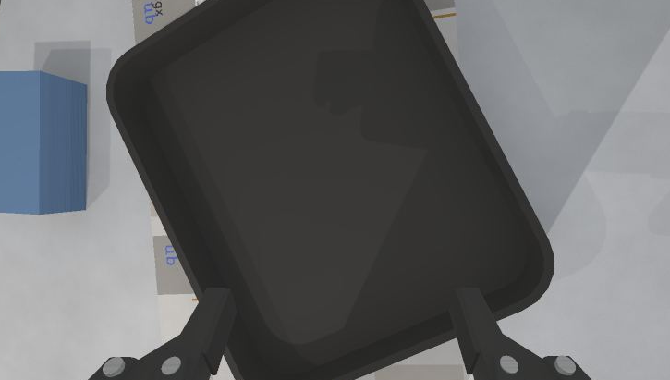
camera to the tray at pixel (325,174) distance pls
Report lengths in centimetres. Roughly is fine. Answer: 20 cm
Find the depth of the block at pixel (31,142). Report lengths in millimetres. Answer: 215 mm
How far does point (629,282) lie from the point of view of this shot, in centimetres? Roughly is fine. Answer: 18 cm
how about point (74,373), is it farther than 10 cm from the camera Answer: Yes
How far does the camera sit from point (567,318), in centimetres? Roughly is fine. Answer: 18 cm
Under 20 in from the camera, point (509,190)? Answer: Yes
